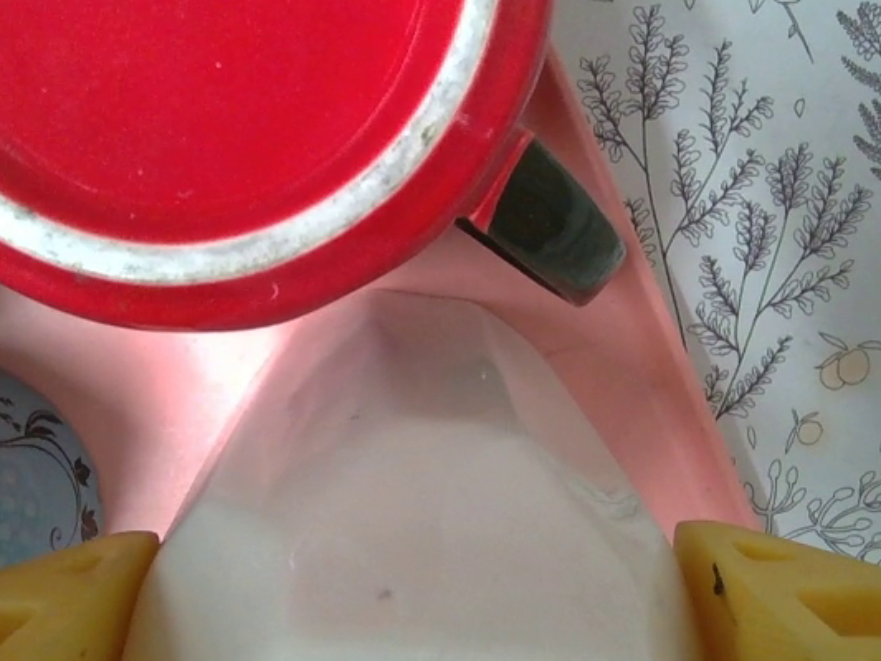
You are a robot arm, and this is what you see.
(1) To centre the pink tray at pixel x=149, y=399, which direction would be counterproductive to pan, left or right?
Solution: Right
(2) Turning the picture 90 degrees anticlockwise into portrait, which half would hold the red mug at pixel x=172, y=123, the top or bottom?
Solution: Bottom
